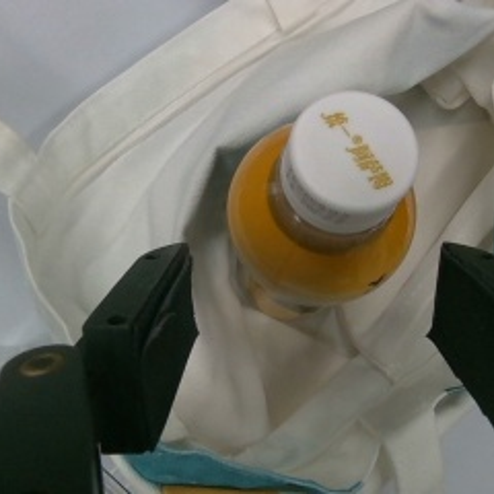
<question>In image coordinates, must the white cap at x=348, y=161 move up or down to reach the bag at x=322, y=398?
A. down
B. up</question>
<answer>A</answer>
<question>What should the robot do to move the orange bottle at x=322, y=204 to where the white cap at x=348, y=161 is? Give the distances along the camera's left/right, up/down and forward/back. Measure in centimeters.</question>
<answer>right 0.6cm, up 0.9cm, forward 0.1cm</answer>
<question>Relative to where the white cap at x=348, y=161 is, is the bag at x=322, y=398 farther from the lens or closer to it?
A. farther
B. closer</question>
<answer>A</answer>
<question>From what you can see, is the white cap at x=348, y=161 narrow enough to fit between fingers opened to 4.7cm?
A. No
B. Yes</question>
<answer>B</answer>
